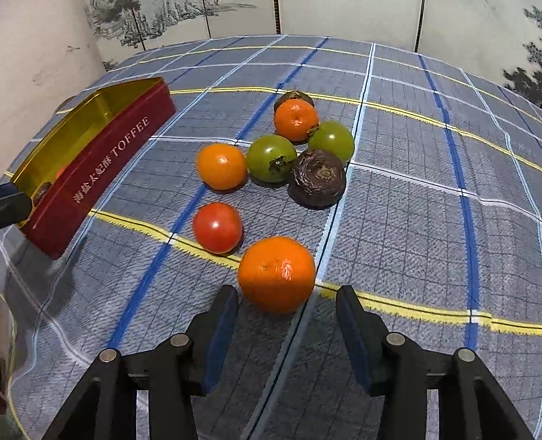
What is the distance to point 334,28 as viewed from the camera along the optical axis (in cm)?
66.1

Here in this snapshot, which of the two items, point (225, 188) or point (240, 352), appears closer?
point (240, 352)

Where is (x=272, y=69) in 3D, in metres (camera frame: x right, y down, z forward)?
(-0.001, -0.228, 0.331)

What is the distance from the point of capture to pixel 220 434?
0.308 feet

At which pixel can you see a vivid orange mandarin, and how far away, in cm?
[276,273], 11.3 cm

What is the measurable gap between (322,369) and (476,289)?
112 millimetres

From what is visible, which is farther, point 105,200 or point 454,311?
point 105,200

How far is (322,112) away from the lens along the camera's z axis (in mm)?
244

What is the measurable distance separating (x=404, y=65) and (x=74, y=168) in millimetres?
499

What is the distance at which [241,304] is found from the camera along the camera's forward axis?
0.138 meters

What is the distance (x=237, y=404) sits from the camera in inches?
4.11

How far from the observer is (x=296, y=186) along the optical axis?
16.0 centimetres

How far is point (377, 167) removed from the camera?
7.49 inches

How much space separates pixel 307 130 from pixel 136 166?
6.76 inches

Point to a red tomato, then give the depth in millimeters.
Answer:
(217, 227), 143 millimeters

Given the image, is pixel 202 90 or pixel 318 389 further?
pixel 202 90

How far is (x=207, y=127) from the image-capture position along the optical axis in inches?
9.84

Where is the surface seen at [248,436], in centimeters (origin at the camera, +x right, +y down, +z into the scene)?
(-1.4, 11.1, 9.3)

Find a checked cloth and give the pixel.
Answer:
[410,202]

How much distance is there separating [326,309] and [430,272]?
7.2 centimetres
